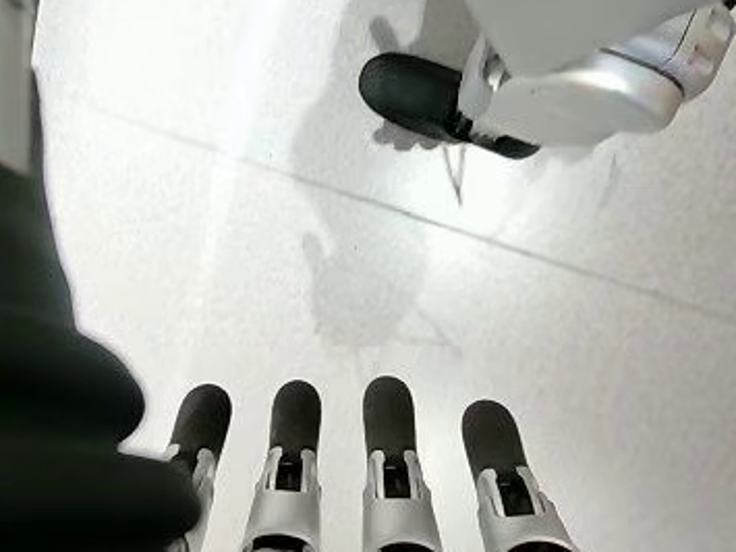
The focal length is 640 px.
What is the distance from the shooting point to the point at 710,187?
0.71m

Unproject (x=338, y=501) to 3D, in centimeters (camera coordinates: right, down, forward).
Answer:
(-3.9, 28.9, 83.9)

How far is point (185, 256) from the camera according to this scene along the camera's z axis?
753mm

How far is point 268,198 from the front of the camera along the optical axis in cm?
74.1

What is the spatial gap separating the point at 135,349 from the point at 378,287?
30.2cm

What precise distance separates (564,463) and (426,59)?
49.8cm

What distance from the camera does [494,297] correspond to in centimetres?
75.8

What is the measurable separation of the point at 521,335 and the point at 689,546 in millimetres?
330

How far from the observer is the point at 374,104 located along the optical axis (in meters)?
0.67

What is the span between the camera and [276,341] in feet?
2.58

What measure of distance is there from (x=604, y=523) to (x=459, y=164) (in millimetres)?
471

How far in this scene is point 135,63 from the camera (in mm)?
700

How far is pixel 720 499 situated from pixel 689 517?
0.134 ft

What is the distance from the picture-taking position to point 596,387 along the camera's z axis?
30.70 inches

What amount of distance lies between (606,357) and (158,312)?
0.52 metres

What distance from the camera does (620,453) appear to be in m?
0.80

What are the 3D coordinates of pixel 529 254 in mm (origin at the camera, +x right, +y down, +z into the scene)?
(178, -24, 741)

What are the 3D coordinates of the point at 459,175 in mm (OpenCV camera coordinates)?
(99, -111, 723)
